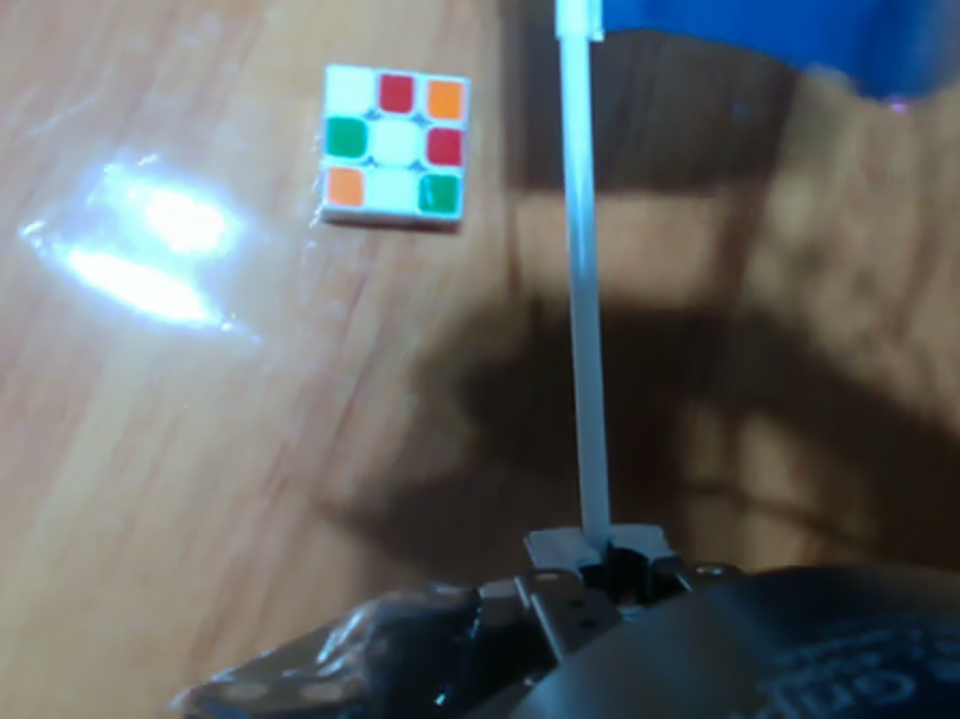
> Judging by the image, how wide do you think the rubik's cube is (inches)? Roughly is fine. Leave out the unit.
2
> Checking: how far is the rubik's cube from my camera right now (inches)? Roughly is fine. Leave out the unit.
15
